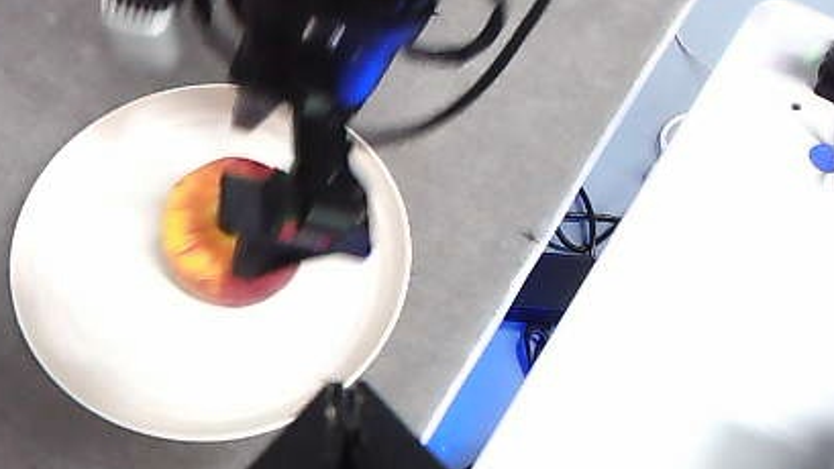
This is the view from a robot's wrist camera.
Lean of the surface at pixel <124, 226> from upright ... 85 deg
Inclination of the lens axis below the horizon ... 63 deg
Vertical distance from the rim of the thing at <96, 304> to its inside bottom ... 1.5 cm
